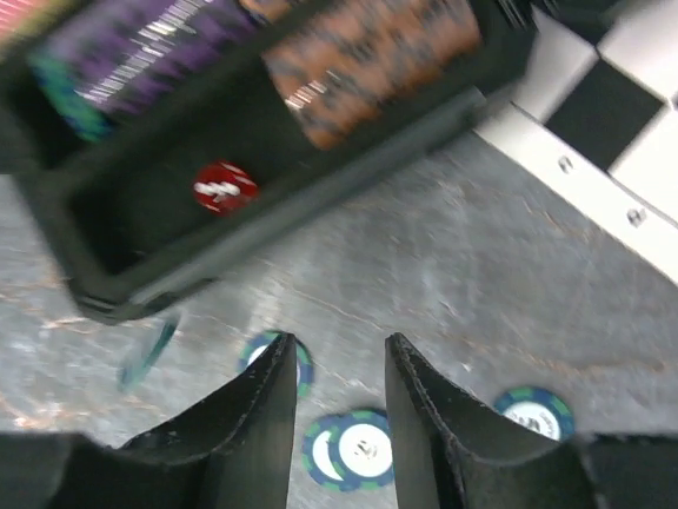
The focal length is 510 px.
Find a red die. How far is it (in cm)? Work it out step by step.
Position in the image: (225, 189)
Edge pixels: (203, 205), (243, 171)
Span in pixels = sqrt((243 - 203)^2 + (205 - 171)^2) = 52 px
Physical span: about 2.1 cm
Distance = focal length * physical span / span in pixels = 510 * 2.1 / 52 = 20.6 cm
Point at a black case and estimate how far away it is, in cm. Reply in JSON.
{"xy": [177, 256], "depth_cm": 20.3}
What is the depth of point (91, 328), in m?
0.288
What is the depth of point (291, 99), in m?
0.173
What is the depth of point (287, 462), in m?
0.124
